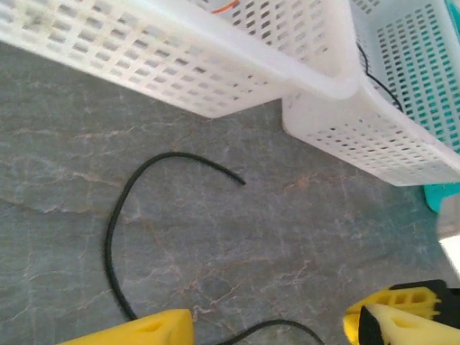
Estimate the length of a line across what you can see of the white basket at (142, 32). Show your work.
True size: about 18.7 cm
Edge pixels: (15, 46), (353, 46)
Size in the image = 353 - 15 = 338 px
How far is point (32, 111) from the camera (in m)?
0.187
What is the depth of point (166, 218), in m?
0.218
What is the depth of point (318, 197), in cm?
32.7
